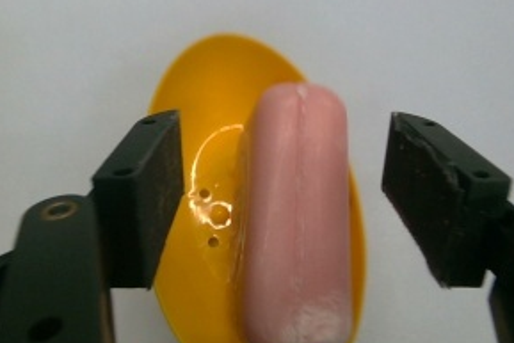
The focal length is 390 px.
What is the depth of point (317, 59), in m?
0.216
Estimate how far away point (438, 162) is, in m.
0.083
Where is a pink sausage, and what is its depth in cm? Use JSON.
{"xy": [294, 260], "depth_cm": 10.1}
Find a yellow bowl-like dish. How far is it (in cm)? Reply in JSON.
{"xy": [224, 71], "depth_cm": 15.7}
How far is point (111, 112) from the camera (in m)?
0.194
